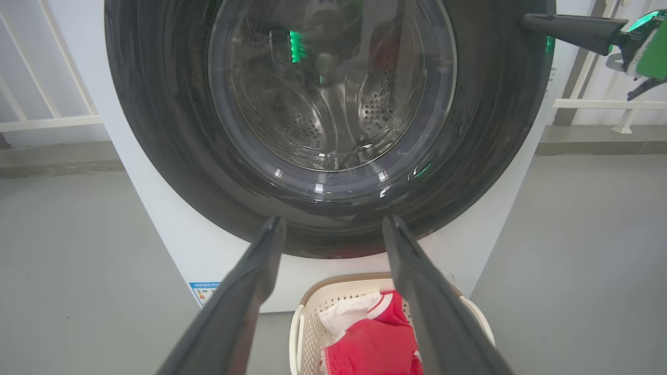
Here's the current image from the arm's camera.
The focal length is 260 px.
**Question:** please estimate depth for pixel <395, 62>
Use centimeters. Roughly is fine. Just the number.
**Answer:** 32

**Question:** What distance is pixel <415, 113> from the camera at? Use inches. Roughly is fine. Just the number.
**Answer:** 14

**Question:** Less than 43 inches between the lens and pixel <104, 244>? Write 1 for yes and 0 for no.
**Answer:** 1

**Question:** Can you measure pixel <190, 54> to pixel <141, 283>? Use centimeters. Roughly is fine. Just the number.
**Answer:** 65

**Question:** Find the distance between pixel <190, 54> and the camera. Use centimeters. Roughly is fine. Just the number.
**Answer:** 27

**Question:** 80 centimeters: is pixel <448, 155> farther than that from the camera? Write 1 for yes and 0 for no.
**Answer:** 0

